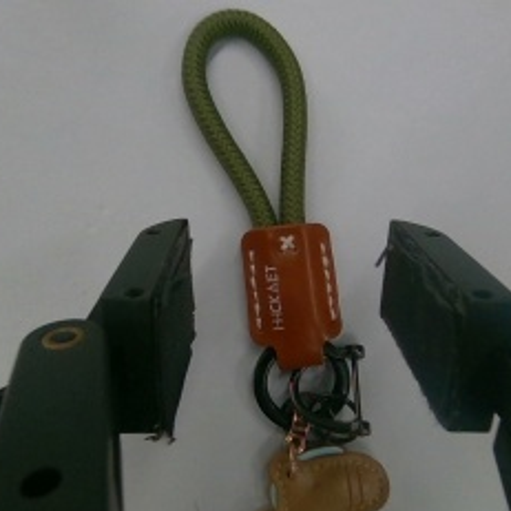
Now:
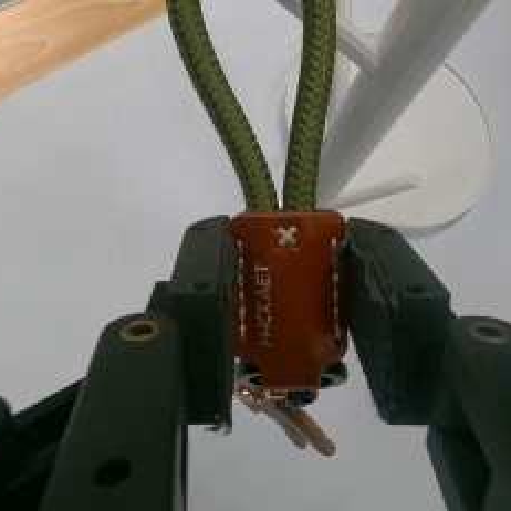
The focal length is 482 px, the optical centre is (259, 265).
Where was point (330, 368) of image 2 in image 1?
on the gripper
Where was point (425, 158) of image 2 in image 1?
out of view
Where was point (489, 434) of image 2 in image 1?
on the gripper
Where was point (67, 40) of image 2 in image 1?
out of view
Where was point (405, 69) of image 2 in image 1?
out of view
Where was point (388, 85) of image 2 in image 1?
out of view
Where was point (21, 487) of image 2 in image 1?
on the gripper
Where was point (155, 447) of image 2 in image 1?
on the gripper
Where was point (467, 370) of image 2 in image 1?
on the gripper
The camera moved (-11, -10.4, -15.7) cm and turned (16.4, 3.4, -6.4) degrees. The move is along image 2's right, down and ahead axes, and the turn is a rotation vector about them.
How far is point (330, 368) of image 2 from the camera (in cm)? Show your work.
Match in image 1: it moves with the camera, so can't triangulate
Depth ≈ 10.2 cm
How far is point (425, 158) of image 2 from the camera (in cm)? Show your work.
Match in image 1: out of view, so can't triangulate
Depth ≈ 35.9 cm
